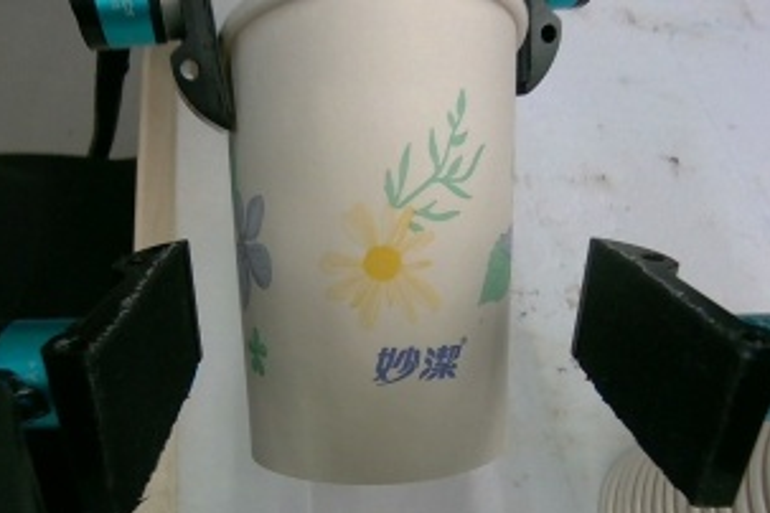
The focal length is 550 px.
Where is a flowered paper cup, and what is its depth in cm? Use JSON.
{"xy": [374, 135], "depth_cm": 8.5}
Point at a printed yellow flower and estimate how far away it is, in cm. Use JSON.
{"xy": [377, 285], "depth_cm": 8.8}
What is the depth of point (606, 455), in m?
0.213
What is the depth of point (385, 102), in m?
0.084
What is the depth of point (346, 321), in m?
0.089
